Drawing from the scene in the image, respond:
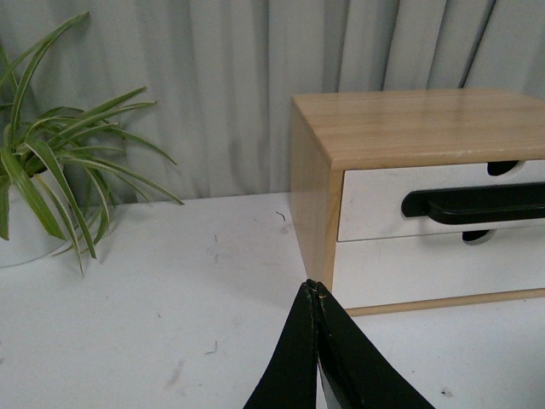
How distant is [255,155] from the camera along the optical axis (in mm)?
601

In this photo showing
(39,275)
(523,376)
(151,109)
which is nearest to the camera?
(523,376)

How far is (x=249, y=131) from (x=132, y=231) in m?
0.259

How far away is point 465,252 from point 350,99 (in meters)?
0.260

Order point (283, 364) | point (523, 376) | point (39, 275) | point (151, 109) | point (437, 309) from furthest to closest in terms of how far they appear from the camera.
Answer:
point (151, 109) > point (39, 275) > point (437, 309) > point (523, 376) > point (283, 364)

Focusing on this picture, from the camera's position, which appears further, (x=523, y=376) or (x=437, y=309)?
(x=437, y=309)

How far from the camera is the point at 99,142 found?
1.790ft

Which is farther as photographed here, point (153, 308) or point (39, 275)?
point (39, 275)

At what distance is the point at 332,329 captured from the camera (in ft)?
0.254

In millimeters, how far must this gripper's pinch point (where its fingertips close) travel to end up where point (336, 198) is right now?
221

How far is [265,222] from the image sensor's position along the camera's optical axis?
0.587 m

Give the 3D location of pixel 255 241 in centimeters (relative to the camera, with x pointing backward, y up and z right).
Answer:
(-54.2, -5.1, -2.6)

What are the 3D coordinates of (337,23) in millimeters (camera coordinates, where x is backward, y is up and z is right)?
(-501, 276, 97)

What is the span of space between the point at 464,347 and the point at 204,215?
435 millimetres

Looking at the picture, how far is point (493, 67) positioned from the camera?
0.534 m

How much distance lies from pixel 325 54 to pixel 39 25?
1.329 feet

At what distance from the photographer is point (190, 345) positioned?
379 millimetres

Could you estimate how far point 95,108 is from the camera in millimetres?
506

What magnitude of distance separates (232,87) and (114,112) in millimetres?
183

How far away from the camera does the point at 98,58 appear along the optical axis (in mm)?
491

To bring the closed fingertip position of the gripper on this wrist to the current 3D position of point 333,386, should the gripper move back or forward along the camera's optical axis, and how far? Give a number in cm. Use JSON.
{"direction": "back", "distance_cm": 2.5}

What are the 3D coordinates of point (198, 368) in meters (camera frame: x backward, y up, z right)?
(-0.356, -0.167, -0.077)

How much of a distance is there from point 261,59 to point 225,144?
15.0cm

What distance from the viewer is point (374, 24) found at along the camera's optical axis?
499 millimetres

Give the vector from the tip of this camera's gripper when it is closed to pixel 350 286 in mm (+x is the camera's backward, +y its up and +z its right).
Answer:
(-274, -64, 78)

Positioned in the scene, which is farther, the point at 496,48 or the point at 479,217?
the point at 496,48

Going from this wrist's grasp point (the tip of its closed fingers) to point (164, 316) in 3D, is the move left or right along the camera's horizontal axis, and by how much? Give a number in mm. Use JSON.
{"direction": "left", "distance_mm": 141}
